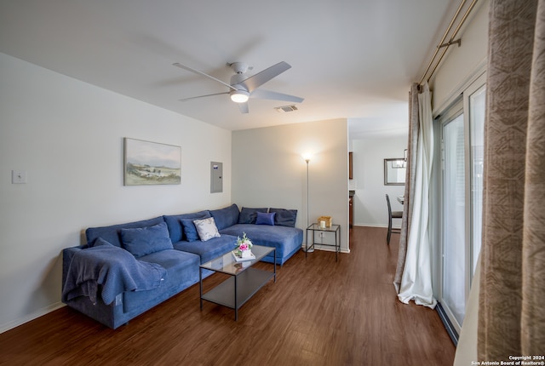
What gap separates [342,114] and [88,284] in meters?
4.23

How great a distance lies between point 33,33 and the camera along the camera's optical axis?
1.86 m

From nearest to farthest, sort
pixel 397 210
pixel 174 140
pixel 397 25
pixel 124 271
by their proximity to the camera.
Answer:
pixel 397 25 < pixel 124 271 < pixel 174 140 < pixel 397 210

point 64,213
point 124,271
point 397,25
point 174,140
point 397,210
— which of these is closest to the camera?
point 397,25

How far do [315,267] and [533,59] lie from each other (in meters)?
3.55

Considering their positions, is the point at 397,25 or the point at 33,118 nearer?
the point at 397,25

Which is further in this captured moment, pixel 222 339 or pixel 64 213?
pixel 64 213

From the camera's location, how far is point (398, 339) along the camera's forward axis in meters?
1.99

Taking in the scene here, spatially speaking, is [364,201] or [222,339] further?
[364,201]

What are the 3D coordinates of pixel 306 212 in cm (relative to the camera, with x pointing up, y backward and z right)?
(-61, -465, 71)

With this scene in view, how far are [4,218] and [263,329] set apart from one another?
106 inches

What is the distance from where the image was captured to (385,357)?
180 centimetres

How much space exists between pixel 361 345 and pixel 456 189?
171cm

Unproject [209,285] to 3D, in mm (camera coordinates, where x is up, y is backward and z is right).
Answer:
(-1392, -3047, -860)

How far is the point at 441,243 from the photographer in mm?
2545

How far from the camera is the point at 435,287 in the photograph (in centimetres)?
260

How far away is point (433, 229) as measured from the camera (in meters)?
2.62

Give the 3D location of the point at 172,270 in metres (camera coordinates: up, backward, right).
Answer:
(-1.03, -2.64, -1.18)

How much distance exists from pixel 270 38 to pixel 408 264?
9.12 feet

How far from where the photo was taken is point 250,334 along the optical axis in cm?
206

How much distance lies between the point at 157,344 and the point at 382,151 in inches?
267

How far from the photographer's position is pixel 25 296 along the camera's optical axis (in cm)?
228

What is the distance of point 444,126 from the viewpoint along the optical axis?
8.12ft
